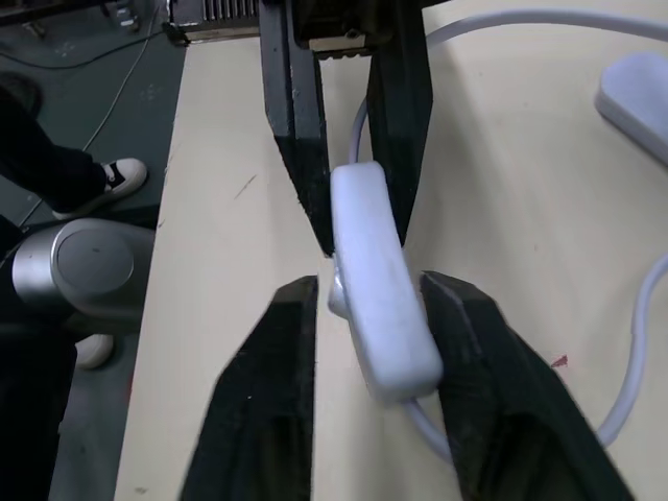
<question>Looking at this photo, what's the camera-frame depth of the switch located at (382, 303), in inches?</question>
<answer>About 3.1 inches</answer>
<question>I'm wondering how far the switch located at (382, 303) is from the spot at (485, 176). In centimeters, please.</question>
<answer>About 14.3 centimeters</answer>
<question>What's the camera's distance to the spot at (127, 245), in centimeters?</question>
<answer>About 33.1 centimeters</answer>
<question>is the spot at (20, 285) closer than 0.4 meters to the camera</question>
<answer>Yep</answer>
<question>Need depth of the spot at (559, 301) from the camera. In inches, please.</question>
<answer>About 6.6 inches</answer>
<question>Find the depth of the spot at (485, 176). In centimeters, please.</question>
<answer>About 19.8 centimeters</answer>
